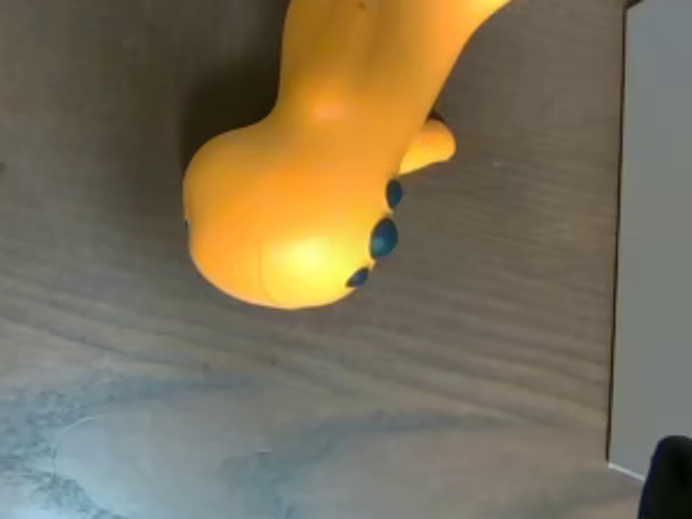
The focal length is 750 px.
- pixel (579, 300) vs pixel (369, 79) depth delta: 8 centimetres
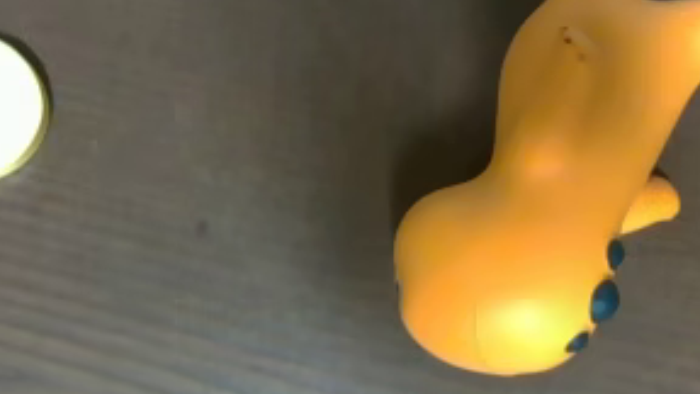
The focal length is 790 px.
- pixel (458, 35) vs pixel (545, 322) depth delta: 8 centimetres
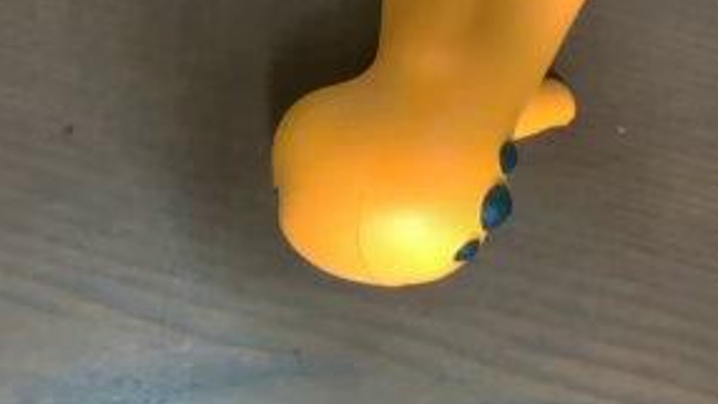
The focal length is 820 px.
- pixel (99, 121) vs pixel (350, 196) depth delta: 5 centimetres
